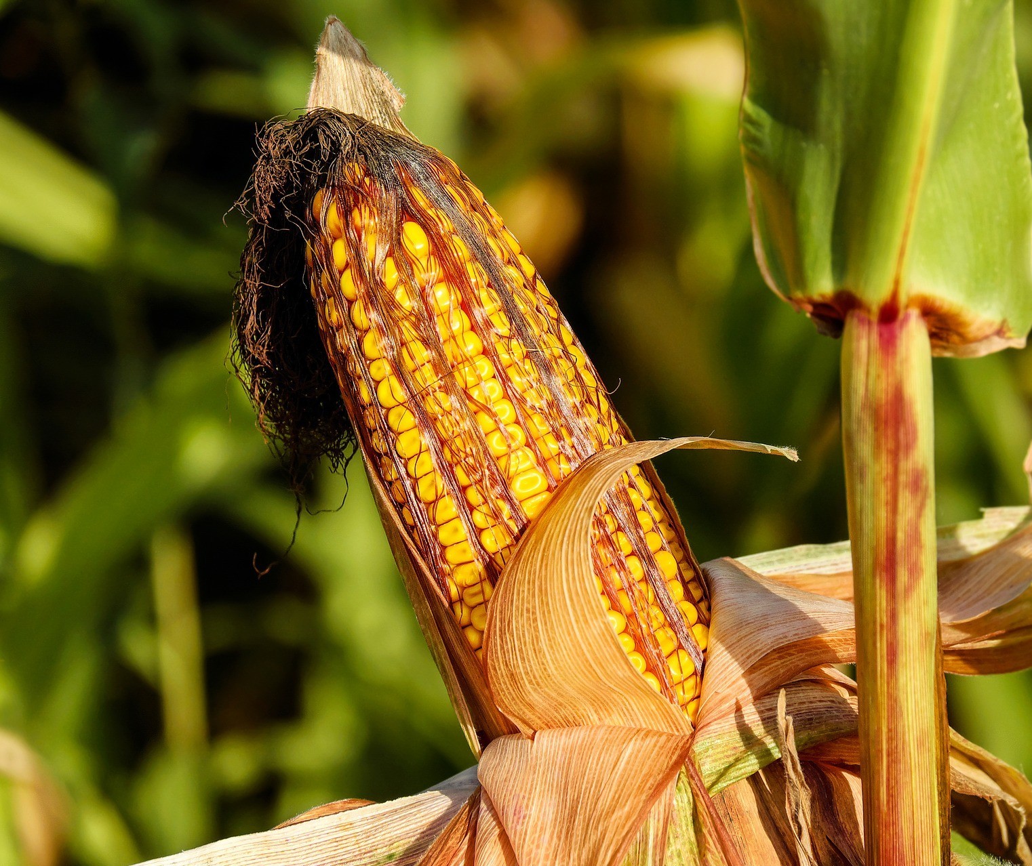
Question: What's the actual width across the corn cob near (484, 404) in cm?
Answer: approximately 5.8 centimetres

Question: Where along the depth axis is the corn cob near (484, 404), counting from the camera in cm?
Answer: approximately 34.9 centimetres

